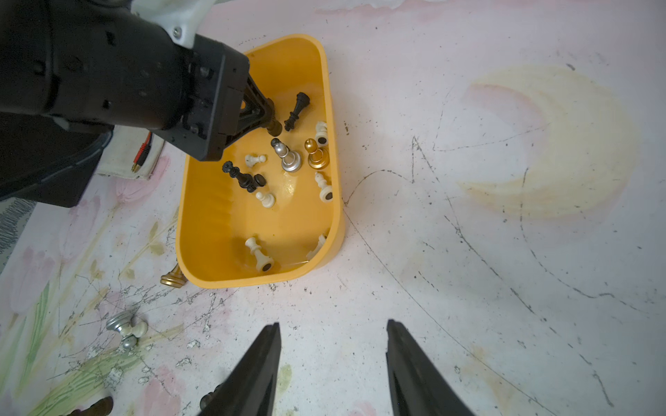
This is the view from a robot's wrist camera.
**Suppose the frame gets spun around a half turn. Would the toppled silver pawn at <119, 324> then be to the left or right of the small white pawn at <320, 182>?**
Right

**Suppose the toppled silver pawn at <119, 324> moved straight down the image without any sideways drift. Would it end up in the right half of the frame?**
No

